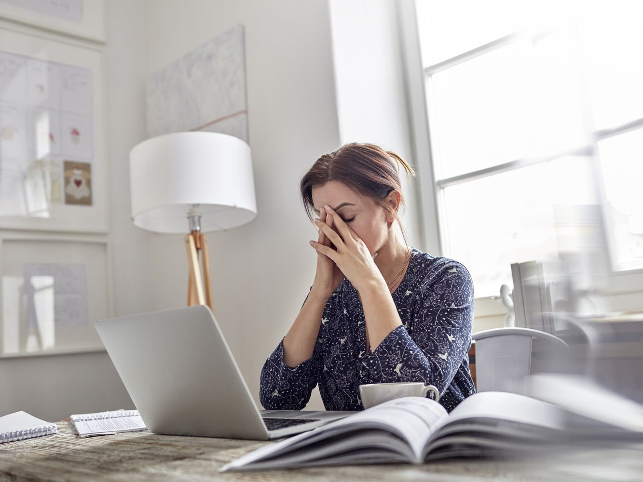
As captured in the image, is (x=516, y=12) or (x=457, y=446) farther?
(x=457, y=446)

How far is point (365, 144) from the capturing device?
132cm

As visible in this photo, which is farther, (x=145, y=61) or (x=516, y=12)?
(x=145, y=61)

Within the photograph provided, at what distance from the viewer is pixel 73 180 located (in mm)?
2469

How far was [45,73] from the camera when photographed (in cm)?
247

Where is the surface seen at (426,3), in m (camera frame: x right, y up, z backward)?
(0.37, 0.85, -2.07)

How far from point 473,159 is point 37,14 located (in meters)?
1.90

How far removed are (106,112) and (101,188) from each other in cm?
36

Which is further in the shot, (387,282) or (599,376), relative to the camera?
(387,282)

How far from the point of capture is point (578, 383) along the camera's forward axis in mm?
236

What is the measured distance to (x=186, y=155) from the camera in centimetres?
186

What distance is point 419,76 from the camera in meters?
2.06

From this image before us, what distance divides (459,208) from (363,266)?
913mm

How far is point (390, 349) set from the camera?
0.96 metres

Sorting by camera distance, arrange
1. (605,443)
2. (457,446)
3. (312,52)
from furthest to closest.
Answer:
1. (312,52)
2. (457,446)
3. (605,443)

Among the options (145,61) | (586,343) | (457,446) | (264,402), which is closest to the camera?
(586,343)

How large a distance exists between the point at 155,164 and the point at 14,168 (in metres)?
0.81

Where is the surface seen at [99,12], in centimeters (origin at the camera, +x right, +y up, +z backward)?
(-100, 103, -264)

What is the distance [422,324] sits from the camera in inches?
41.8

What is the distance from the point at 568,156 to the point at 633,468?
16 cm

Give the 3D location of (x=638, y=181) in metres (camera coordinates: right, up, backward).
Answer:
(0.14, 0.03, -0.25)

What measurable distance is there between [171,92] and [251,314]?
110 centimetres

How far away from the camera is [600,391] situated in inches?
9.3
